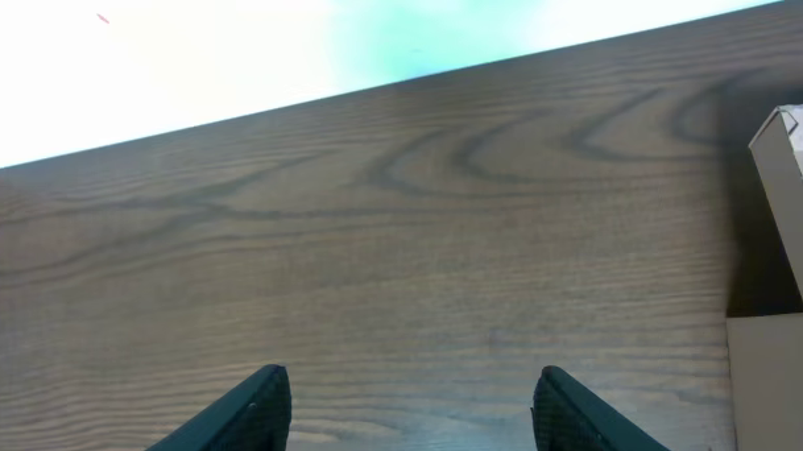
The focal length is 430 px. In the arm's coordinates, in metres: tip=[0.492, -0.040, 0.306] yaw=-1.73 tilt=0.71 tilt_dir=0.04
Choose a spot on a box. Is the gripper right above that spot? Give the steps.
Box: at (790, 140)
Where the gripper would land: (461, 353)
Gap right in the picture: about 0.233 m
Gap up in the picture: about 0.147 m
Picture right, in the arm's axes = (cos(yaw), sin(yaw)) = (cos(-1.73), sin(-1.73)) = (-0.159, -0.987)
Picture up, in the arm's axes = (-sin(yaw), cos(yaw)) = (0.987, -0.159)
Move = gap right * picture right + gap up * picture up = 0.233 * (-0.159, -0.987) + 0.147 * (0.987, -0.159) = (0.108, -0.253) m
Goal = tip + move = (0.492, -0.040) + (0.108, -0.253) = (0.600, -0.293) m
Distance to move = sqrt(0.108^2 + (-0.253)^2) = 0.275 m
Lined up (within 0.02 m)? 0.275 >= 0.02, so no
